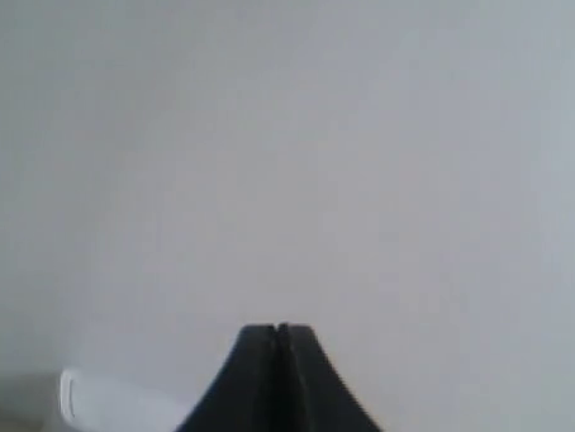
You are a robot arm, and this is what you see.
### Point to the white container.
x=107, y=428

